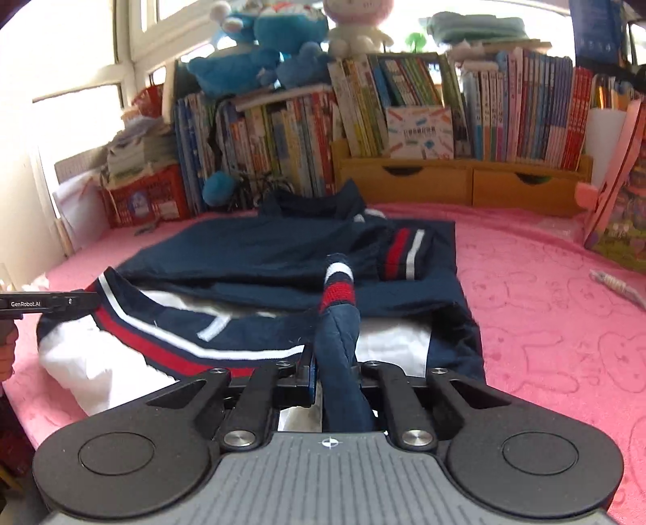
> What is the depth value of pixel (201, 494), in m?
0.04m
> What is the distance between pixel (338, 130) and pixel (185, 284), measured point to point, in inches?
16in
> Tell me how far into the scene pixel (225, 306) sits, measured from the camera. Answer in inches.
11in
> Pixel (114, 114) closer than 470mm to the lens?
no
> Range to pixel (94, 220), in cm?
69cm
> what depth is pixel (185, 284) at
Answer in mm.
324mm
